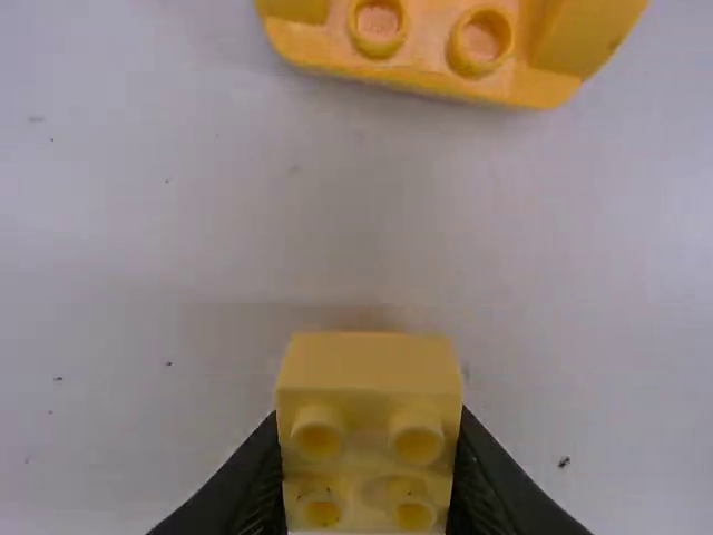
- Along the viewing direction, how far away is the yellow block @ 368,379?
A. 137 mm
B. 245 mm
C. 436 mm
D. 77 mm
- D
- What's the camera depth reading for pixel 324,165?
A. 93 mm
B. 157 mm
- A
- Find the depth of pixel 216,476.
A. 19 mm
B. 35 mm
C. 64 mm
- C
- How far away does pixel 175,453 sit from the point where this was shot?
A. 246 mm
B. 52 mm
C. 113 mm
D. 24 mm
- C
